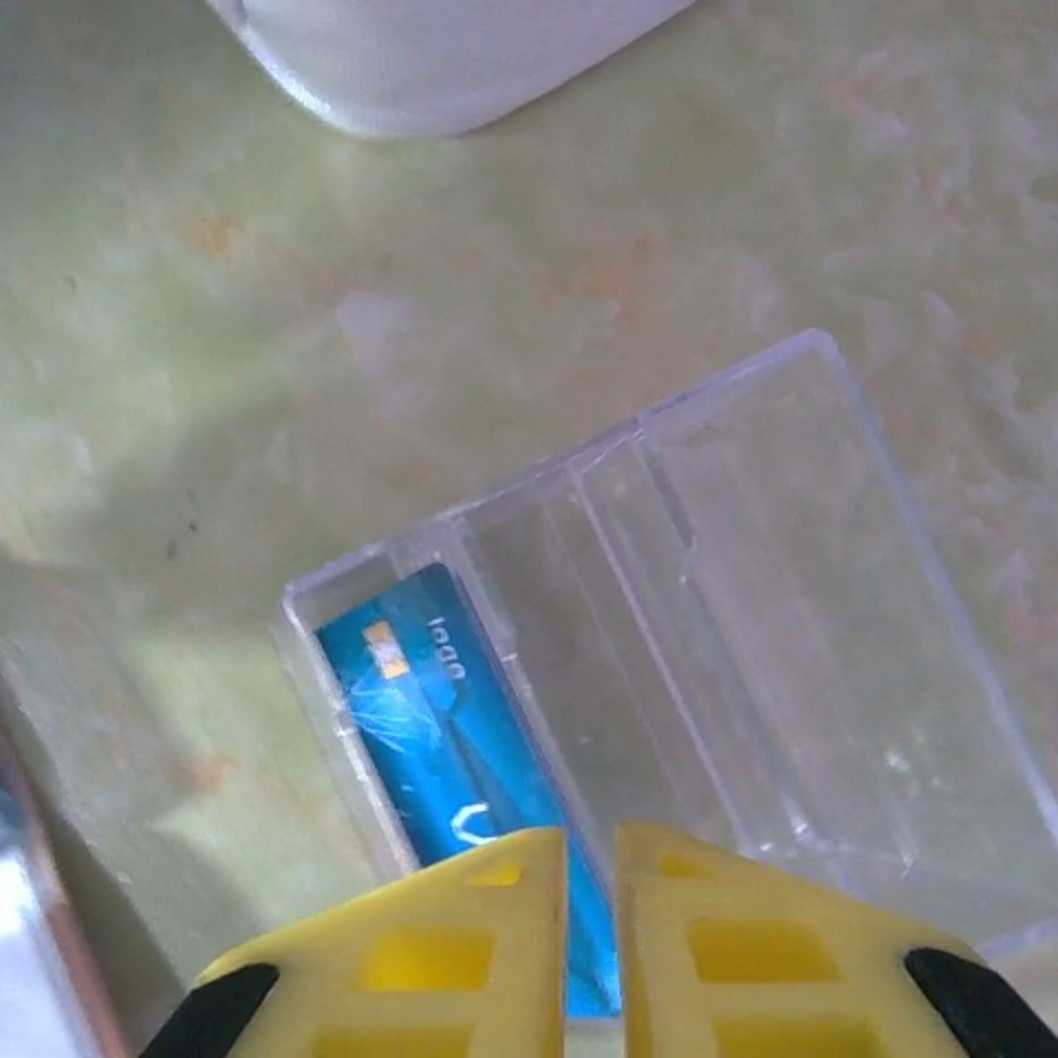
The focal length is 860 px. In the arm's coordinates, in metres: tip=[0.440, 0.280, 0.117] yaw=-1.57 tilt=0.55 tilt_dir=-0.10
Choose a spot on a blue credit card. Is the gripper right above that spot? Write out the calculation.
Blue credit card: at (444, 737)
Spot straight below the gripper: (562, 743)
Offset right in the picture ≈ -0.023 m
Offset up in the picture ≈ 0.006 m
Picture right, in the arm's axes = (cos(yaw), sin(yaw)) = (cos(-1.57), sin(-1.57)) = (0.001, -1.000)
Picture up, in the arm's axes = (-sin(yaw), cos(yaw)) = (1.000, 0.001)
Move = offset right × picture right + offset up × picture up = -0.023 × (0.001, -1.000) + 0.006 × (1.000, 0.001) = (0.006, 0.023) m
New position = tip + move = (0.440, 0.280) + (0.006, 0.023) = (0.446, 0.303) m
Length of the move = √(0.006² + 0.023²) = 0.024 m
Lined up (within 0.02 m)? 0.024 ≥ 0.02, so no
